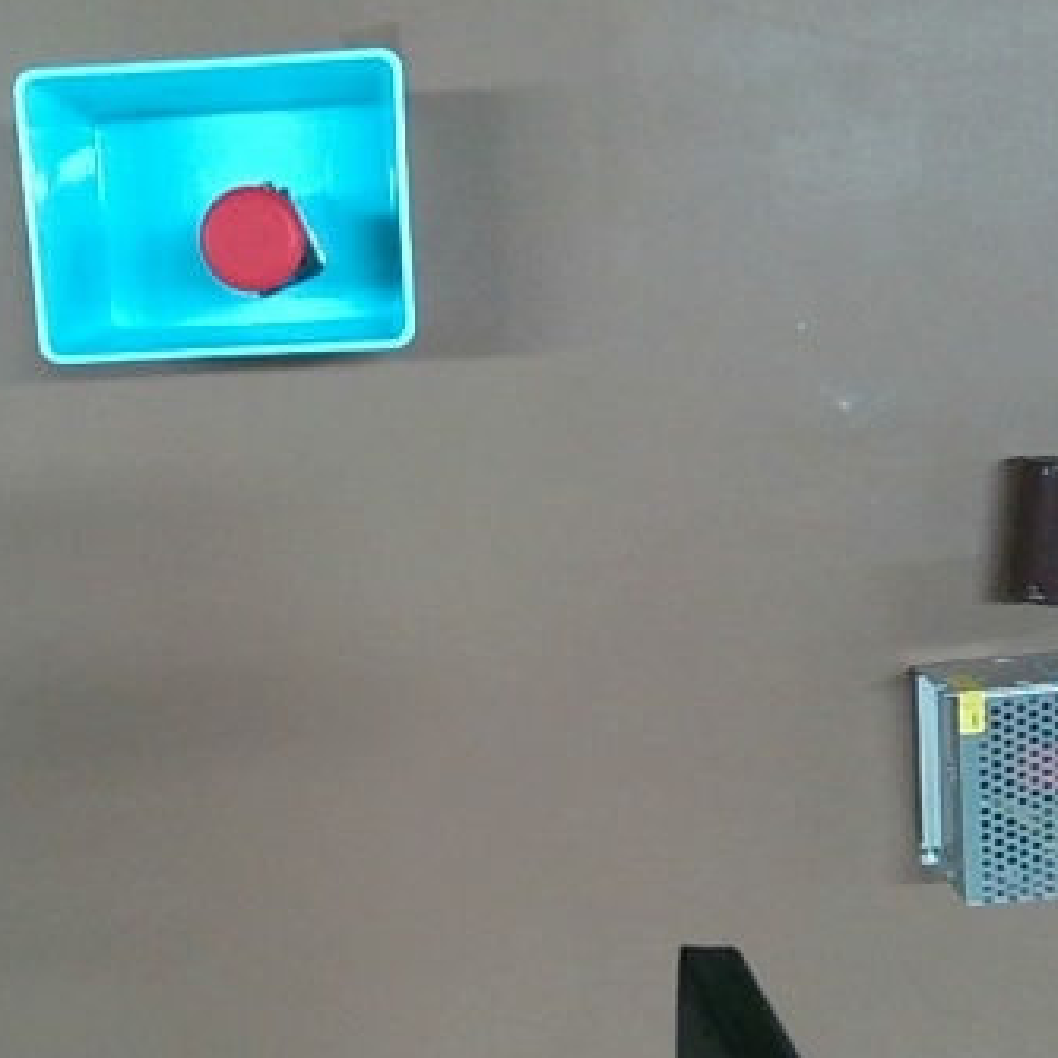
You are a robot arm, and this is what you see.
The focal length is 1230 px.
1. would the red button be more than 5 centimetres across
no
2. For this image, determine the depth of the red button. I need it in cm. A rough figure will do. Write numbers in words.
forty-five centimetres
